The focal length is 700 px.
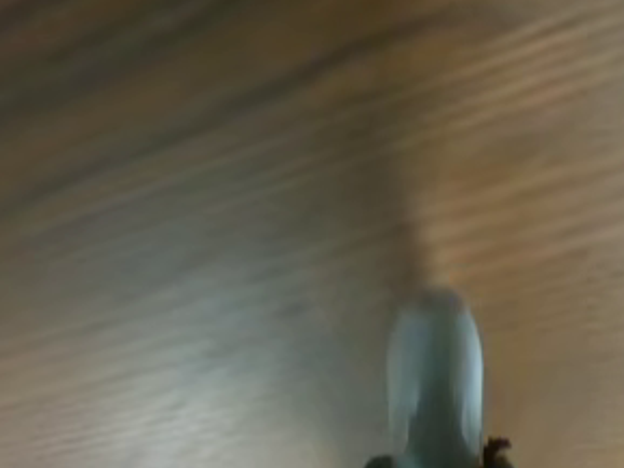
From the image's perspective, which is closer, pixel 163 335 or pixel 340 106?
pixel 340 106

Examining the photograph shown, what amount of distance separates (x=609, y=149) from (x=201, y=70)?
1.87 inches

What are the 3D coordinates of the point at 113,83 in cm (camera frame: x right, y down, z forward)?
(-2.3, -1.8, 8.9)

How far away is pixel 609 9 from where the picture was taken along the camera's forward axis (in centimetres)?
6.7

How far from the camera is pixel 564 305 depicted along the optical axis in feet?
0.286

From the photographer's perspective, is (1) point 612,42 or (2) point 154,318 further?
(2) point 154,318

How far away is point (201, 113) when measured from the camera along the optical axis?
87 millimetres

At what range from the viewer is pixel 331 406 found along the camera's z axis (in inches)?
4.28

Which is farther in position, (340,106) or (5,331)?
(5,331)

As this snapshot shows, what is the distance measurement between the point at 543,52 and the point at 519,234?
0.023 m

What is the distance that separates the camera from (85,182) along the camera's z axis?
0.322ft

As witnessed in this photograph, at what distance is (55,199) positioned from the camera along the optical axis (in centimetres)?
10.1

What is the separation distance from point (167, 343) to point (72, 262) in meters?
0.018

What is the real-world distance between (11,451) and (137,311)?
0.048m

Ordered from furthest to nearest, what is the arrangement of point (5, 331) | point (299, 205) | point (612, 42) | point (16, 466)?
point (16, 466) → point (5, 331) → point (299, 205) → point (612, 42)

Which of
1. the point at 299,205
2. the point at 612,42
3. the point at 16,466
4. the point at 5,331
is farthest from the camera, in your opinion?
the point at 16,466

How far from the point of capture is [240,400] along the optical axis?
113 mm

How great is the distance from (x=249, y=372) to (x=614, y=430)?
0.055 metres

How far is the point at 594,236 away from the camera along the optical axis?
80 millimetres

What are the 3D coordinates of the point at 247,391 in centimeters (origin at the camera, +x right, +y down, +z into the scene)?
(-0.9, 2.4, 11.2)

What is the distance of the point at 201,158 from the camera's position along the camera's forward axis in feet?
0.298

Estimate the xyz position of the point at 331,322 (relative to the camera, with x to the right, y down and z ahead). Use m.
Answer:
(0.003, 0.012, 0.100)

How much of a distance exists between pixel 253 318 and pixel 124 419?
36 millimetres
